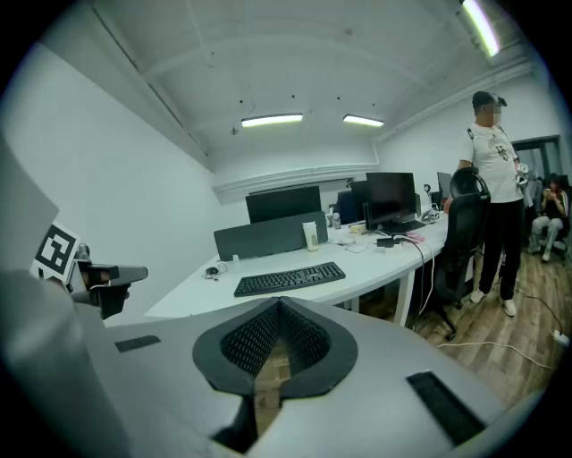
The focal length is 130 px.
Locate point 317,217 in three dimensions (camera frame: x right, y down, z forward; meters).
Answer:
(0.252, -0.083, 0.989)

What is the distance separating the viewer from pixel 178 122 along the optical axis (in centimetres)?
187.7

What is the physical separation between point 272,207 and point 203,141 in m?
3.445

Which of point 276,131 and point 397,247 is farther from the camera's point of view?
point 276,131

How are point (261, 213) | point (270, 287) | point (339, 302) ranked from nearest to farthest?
point (339, 302) < point (270, 287) < point (261, 213)

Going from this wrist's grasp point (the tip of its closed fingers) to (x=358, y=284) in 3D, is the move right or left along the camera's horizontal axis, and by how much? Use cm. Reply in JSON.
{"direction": "right", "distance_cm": 27.6}

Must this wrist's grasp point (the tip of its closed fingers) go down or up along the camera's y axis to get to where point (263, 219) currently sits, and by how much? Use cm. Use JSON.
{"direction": "up", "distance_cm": 12.9}

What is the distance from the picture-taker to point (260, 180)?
11.674ft

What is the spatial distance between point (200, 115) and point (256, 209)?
2.893 m

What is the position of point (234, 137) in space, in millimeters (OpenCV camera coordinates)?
(-1323, -2467, 3128)

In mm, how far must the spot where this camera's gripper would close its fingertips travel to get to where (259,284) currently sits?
480

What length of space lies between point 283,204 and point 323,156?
3513mm

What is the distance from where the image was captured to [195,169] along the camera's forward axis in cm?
243.8

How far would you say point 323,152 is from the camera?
12.217 ft

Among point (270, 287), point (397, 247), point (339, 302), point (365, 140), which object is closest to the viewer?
point (339, 302)

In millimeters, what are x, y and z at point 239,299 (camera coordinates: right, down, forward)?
(-170, 273, 480)

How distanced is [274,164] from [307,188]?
2.950 m

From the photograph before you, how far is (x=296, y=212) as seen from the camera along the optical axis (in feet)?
3.673

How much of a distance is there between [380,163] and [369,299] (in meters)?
4.631

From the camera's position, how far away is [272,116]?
2.213 meters

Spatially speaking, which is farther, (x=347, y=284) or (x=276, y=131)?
(x=276, y=131)

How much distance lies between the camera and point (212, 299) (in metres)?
0.494

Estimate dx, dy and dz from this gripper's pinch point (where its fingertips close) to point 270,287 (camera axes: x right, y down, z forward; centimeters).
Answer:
(-4.6, 17.7, 40.0)

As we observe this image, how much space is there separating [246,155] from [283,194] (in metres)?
3.191

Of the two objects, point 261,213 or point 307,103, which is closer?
point 261,213

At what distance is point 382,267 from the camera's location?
1.628 feet

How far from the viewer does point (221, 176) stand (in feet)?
11.453
